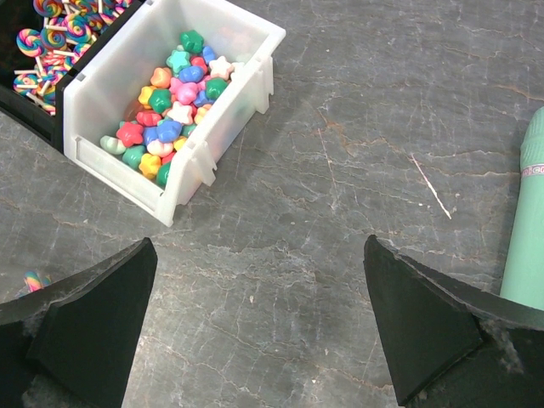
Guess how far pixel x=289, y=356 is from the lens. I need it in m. Roughly 0.293 m from the viewpoint.
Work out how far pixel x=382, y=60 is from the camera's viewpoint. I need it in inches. 14.9 in, roughly.
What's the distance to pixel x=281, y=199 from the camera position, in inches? Roughly 13.2 in.
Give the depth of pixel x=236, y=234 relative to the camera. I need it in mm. It's about 325 mm away.
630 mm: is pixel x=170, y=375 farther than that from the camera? No
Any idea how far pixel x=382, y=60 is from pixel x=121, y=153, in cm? Estimated: 27.6 cm.
